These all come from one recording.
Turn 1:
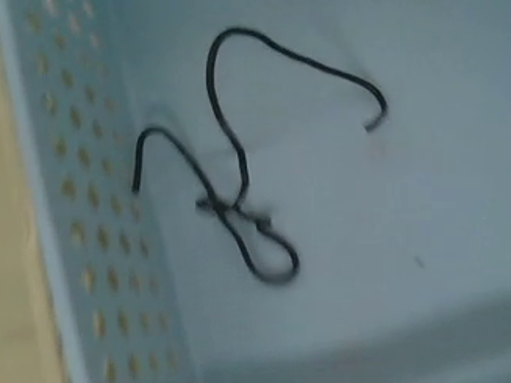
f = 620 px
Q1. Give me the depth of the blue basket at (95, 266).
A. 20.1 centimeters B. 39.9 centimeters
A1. A

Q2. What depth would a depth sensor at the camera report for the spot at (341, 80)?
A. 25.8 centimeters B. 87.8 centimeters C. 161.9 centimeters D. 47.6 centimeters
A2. A

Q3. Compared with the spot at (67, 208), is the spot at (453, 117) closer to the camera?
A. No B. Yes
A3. A

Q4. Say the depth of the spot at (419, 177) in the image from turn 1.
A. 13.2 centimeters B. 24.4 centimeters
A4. B

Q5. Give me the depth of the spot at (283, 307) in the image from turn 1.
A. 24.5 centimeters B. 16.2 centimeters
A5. A

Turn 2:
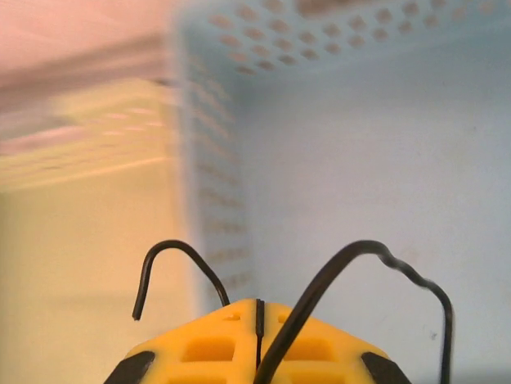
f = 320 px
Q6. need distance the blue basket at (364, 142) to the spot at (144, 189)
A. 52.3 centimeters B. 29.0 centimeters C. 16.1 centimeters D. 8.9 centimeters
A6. C

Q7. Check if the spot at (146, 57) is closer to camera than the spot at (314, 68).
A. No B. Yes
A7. A

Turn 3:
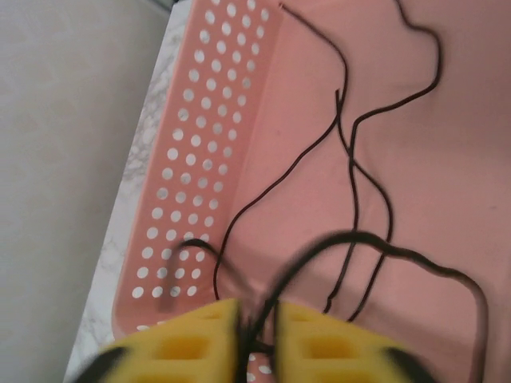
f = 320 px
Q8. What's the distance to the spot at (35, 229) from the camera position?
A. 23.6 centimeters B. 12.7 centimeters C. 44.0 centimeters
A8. C

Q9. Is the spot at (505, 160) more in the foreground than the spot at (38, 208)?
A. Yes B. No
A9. A

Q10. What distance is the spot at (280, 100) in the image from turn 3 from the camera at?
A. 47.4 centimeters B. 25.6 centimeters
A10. B

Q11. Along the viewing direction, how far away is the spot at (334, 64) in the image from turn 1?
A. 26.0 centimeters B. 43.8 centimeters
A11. A

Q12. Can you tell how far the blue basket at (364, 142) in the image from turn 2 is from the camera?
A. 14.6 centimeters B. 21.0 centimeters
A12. B

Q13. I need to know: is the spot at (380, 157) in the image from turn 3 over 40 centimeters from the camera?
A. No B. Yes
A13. A

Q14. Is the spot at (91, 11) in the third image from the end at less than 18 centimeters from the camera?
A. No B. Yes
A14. A

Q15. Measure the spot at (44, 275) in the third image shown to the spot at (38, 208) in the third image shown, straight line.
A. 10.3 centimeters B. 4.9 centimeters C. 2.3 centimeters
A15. A

